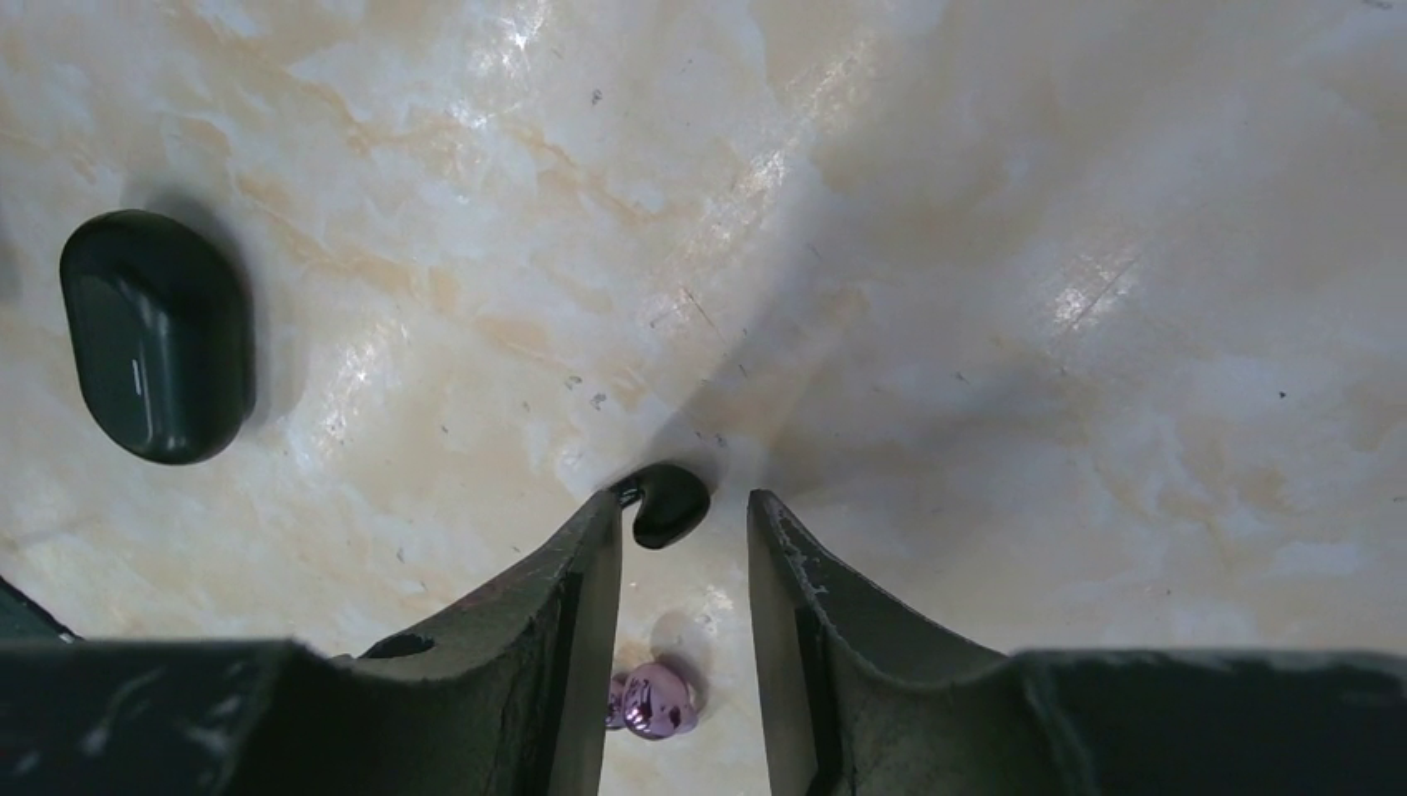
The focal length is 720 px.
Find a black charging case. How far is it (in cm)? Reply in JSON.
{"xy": [153, 289], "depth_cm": 15.9}
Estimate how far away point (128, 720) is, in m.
0.031
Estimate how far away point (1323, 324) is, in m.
0.108
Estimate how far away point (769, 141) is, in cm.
12.2
